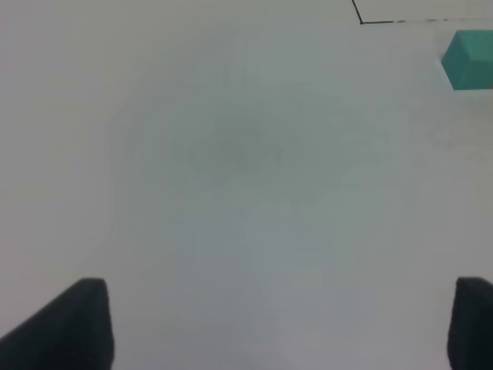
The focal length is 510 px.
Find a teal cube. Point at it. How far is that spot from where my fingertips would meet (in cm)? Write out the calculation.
Where the fingertips would meet: at (286, 294), depth ≈ 12.4 cm
Teal cube: at (476, 59), depth ≈ 46.8 cm
Forward = object depth − fingertip depth = 46.8 − 12.4 = 34.4 cm
Right of the fingertips ≈ 18.1 cm
Down from the fingertips ≈ -12.8 cm
Straight-line distance = √(forward² + right² + down²) = √(34.4² + 18.1² + (-12.8)²) = 40.9 cm
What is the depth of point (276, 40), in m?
0.511
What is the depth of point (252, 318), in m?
0.345
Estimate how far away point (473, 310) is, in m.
0.104
